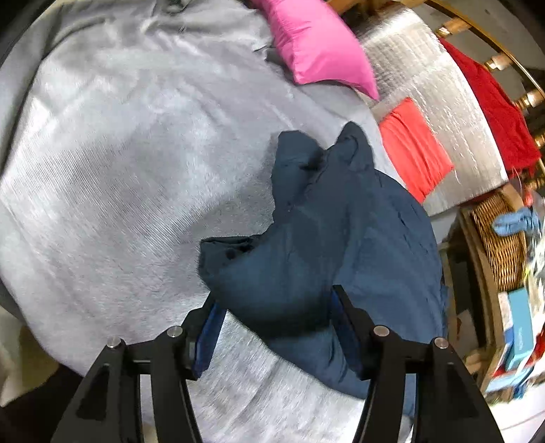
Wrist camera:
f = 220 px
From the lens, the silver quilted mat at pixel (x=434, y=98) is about 638 mm away.
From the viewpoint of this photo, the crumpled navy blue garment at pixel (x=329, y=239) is 142 mm away.
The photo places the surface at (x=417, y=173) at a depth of 728 mm.
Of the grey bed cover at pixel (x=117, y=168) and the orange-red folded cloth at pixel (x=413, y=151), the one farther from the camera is the orange-red folded cloth.
